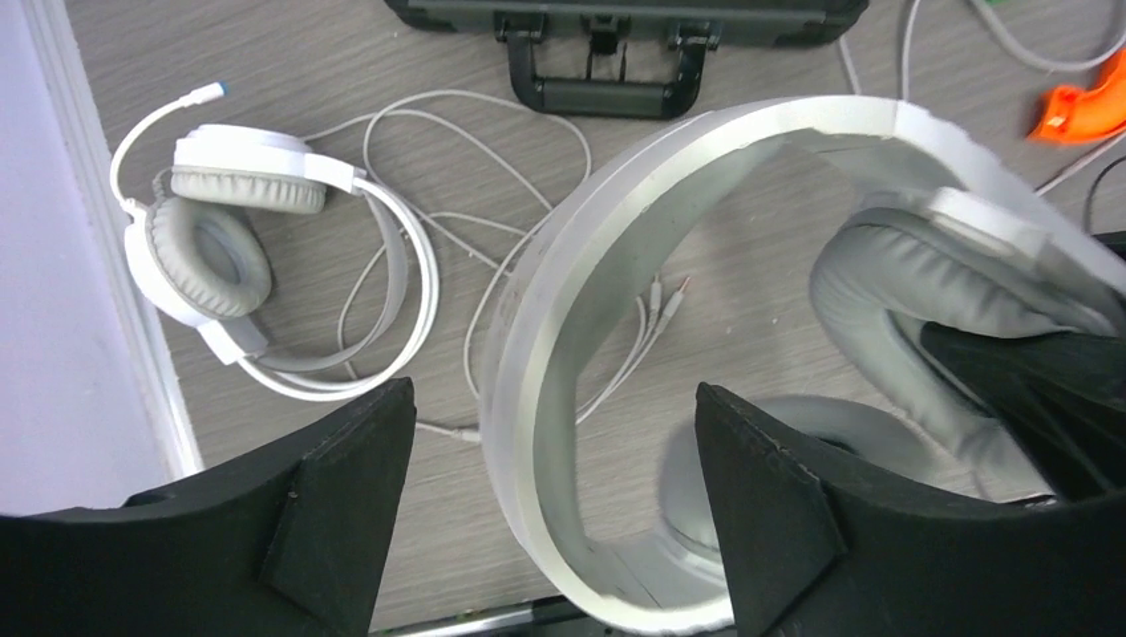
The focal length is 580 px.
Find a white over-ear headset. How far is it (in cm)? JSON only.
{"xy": [241, 166], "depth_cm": 38.5}
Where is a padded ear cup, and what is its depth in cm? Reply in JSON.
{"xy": [213, 264], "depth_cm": 42.8}
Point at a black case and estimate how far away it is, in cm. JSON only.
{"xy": [526, 25], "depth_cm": 40.2}
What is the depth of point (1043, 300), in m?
0.145
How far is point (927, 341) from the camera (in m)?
0.183
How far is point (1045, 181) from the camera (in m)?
0.400
